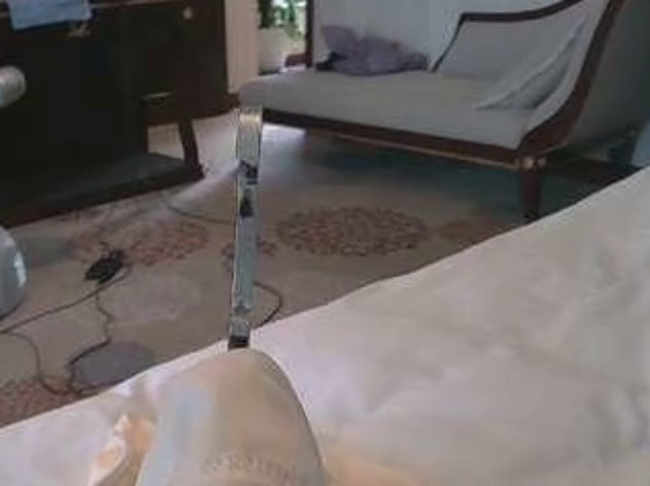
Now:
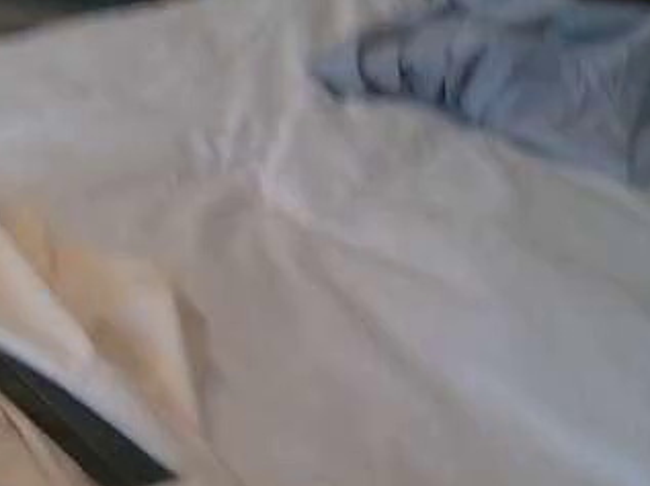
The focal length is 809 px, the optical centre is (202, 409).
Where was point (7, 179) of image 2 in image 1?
[411, 461]
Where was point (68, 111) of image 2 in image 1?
[466, 369]
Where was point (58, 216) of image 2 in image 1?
out of view
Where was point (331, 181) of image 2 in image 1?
out of view
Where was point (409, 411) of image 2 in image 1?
out of view
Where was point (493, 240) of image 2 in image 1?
out of view
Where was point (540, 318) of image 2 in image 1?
out of view
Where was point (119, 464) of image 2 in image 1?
out of view
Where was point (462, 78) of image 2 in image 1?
out of view
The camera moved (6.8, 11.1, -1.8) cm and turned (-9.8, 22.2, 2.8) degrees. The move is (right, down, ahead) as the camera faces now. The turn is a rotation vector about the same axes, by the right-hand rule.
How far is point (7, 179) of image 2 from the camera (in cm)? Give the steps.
Match in image 1: (411, 461)
Lens distortion: small
With the camera's turn undone = (411, 461) rotated by (9.8, -22.2, -2.8) degrees = (91, 319)
Disparity in y = 319 − 179 = 140 px
Pixels from centre = 319 − 409 = -90 px
Depth = (focal length × move down − pixels from centre × move ahead) ÷ disparity = (809 × 11.1 − (-90) × (-1.8)) ÷ 140 = (8979.9 − 162) ÷ 140 = 8817.9 ÷ 140 = 63.0 cm
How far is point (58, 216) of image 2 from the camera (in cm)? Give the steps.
Match in image 1: out of view, so can't triangulate
Depth by eye ≈ 59.5 cm
